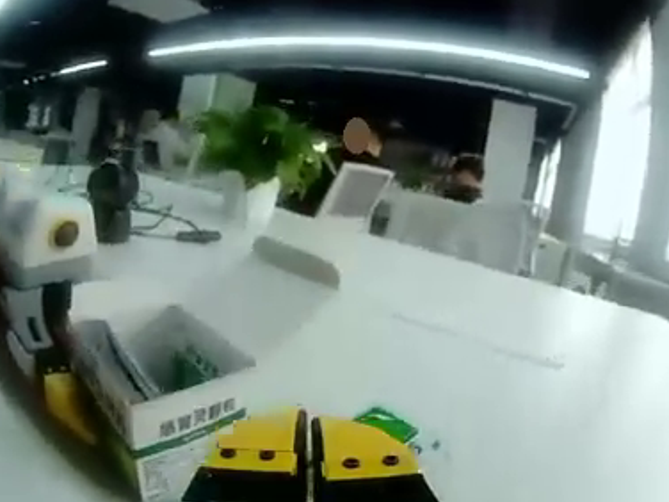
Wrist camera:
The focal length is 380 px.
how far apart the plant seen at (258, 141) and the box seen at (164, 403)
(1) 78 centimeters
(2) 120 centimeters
(1)
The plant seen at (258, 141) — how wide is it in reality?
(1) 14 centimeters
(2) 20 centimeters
(2)
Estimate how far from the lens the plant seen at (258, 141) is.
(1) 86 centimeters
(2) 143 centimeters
(1)
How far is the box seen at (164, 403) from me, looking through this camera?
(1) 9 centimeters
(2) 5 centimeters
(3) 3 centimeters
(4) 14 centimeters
(4)
